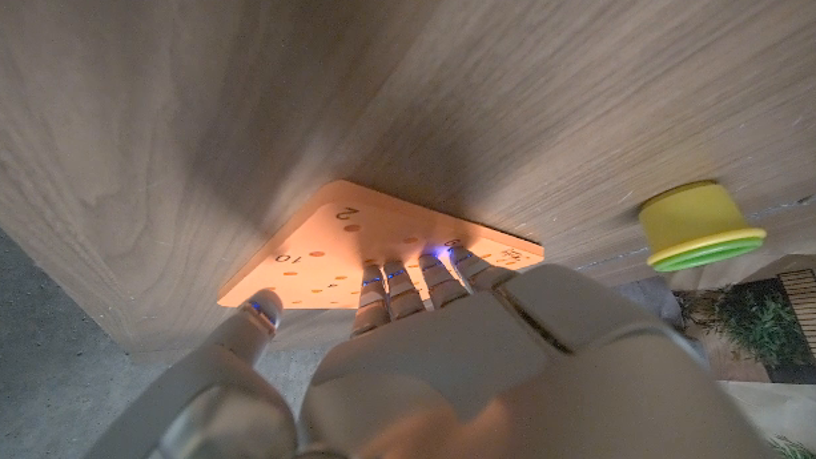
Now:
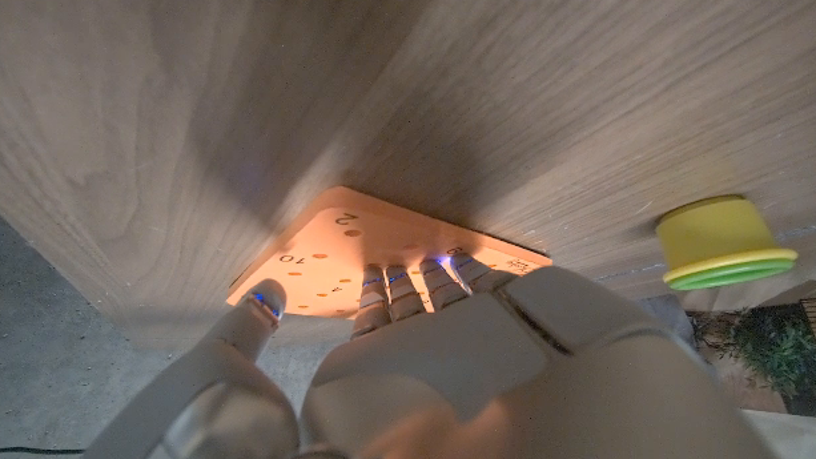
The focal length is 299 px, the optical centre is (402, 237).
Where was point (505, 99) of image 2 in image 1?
[493, 107]
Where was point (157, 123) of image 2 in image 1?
[170, 145]
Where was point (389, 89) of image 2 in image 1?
[387, 104]
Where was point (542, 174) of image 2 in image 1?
[530, 172]
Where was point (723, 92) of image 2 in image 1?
[688, 91]
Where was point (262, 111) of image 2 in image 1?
[269, 129]
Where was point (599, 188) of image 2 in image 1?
[583, 181]
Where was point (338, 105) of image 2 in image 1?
[340, 120]
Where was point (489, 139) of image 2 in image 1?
[479, 142]
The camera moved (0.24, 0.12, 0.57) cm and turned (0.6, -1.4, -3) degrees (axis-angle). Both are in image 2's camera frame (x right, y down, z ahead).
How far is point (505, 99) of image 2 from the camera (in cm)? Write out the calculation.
Match in image 1: (493, 107)
Lens distortion: small, but non-square pixels can throw off triangulation
Depth ≈ 6.6 cm
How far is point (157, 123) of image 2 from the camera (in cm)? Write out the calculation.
Match in image 1: (170, 145)
Lens distortion: small, but non-square pixels can throw off triangulation
Depth ≈ 6.7 cm
